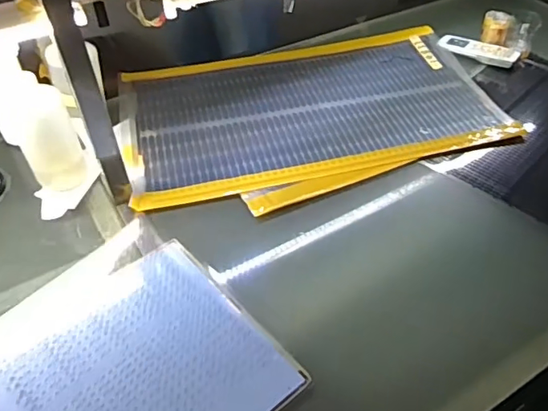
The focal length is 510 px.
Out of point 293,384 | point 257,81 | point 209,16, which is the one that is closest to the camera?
point 293,384

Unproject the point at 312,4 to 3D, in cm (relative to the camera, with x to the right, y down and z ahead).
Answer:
(17.3, -90.1, 229.4)

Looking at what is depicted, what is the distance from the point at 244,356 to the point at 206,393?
2.18 inches

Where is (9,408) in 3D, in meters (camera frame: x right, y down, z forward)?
(-0.270, 0.207, 0.545)

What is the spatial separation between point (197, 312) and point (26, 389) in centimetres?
19.0

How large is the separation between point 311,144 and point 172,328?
0.392 m

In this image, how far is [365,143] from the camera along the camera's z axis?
85.0cm

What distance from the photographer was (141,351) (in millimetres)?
579

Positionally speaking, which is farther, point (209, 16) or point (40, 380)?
point (209, 16)

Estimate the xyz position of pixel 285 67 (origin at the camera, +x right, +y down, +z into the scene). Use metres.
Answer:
(0.023, -0.279, 1.034)

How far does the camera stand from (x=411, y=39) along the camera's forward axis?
1.094m

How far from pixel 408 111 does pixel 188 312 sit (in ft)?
1.789

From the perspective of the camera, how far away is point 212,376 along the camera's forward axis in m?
0.546

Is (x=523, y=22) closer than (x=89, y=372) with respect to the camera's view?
No

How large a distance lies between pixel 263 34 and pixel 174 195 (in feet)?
2.549

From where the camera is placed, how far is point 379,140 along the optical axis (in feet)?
2.804

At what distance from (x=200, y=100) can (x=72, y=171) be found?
27.3 cm

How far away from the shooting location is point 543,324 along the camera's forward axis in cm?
57.2

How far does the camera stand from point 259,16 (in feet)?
4.472

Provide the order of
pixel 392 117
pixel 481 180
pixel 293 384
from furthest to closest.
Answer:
pixel 392 117, pixel 481 180, pixel 293 384

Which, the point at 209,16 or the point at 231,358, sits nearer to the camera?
the point at 231,358

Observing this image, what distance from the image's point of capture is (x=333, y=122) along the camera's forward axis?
2.925 ft

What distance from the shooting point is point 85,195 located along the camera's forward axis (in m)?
0.775
